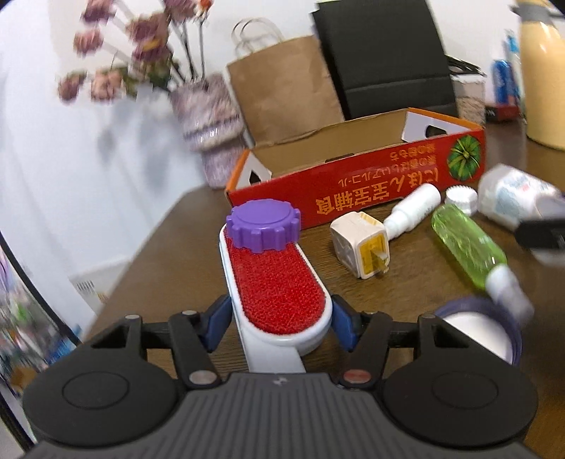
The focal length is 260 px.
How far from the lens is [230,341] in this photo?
0.19 meters

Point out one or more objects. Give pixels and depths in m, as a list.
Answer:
- purple ridged cap (263, 226): 0.165 m
- lint brush (279, 282): 0.144 m

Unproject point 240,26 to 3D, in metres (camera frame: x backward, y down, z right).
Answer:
(-0.452, -0.474, -0.092)

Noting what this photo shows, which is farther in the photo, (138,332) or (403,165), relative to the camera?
(403,165)

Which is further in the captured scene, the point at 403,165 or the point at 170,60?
the point at 170,60

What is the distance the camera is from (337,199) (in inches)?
10.84

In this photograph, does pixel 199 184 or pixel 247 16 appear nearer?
pixel 247 16

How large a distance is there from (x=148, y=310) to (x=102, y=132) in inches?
23.96

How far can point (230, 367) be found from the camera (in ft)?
0.56

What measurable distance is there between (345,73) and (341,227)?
376mm

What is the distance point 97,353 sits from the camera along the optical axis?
5.8 cm

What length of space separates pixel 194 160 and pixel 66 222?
588mm

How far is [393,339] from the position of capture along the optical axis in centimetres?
9.2

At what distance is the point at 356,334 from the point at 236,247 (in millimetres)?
99

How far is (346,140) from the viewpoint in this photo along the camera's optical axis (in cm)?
45.4

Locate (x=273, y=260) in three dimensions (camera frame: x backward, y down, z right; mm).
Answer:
(-161, 15, -5)

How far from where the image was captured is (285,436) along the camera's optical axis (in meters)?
0.04

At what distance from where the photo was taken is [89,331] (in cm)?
25.1
